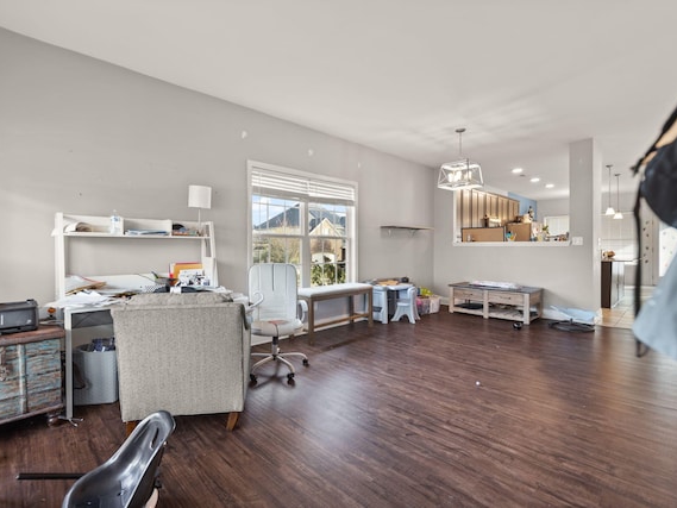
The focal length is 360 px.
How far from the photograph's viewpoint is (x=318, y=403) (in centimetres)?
270

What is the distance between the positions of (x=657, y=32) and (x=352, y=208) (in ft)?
12.2

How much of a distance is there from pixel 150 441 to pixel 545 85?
4453 mm

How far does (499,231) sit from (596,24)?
169 inches

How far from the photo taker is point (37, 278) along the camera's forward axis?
111 inches

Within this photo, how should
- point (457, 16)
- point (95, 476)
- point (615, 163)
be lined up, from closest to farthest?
point (95, 476)
point (457, 16)
point (615, 163)

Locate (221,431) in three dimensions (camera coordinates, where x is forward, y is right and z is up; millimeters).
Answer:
(2298, -761, -1154)

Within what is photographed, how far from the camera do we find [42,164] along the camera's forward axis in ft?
9.29

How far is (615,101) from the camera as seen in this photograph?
4.04 metres

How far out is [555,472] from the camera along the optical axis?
6.17ft

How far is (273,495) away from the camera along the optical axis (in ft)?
5.60

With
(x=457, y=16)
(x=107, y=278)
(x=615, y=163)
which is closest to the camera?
(x=457, y=16)

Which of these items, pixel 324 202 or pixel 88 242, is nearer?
pixel 88 242

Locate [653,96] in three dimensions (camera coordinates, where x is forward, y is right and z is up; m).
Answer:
(3.89, 3.37, 1.68)

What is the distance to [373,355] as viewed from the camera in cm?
391

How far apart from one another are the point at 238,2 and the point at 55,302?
2577mm

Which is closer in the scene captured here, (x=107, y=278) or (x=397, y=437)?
(x=397, y=437)

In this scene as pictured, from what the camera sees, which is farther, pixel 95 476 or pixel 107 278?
pixel 107 278

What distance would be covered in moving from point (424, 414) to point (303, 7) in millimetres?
2989

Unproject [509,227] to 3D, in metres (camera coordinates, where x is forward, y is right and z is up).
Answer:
(6.79, 3.22, 0.50)

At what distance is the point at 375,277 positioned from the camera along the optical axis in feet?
19.7

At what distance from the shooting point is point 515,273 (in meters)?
6.30

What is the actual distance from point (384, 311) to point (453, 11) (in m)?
3.94
